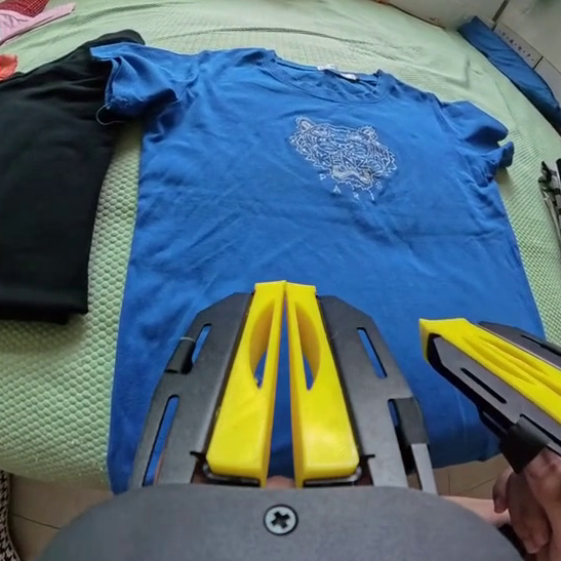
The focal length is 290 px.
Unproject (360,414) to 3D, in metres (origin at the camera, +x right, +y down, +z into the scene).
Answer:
(0.021, 0.035, 0.070)

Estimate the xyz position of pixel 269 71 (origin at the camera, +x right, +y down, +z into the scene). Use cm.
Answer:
(-1.7, -29.1, 34.3)

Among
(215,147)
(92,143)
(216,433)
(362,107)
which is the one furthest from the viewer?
(362,107)

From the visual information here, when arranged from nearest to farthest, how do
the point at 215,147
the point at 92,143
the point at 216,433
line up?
the point at 216,433 < the point at 92,143 < the point at 215,147

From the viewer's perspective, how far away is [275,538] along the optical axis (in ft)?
0.13

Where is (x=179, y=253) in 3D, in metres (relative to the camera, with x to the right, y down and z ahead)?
(-0.081, -0.022, 0.225)

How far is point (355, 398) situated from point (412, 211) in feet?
0.87

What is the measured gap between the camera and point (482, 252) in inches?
10.95

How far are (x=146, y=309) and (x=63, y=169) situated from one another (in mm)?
148

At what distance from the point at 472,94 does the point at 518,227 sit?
0.41 metres

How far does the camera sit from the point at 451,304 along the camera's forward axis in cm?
24.6

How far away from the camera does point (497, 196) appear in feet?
1.03

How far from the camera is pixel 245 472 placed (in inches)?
2.30

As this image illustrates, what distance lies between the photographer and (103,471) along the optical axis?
16.7 centimetres

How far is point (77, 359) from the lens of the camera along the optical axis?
0.19 metres

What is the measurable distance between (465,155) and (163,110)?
390 millimetres

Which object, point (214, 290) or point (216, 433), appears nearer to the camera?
point (216, 433)

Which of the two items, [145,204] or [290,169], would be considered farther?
[290,169]

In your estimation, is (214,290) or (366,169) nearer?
(214,290)

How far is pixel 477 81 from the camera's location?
57.6 cm

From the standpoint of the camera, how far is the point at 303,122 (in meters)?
0.31

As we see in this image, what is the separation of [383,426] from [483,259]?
0.969ft

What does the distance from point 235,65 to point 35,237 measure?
0.33 m
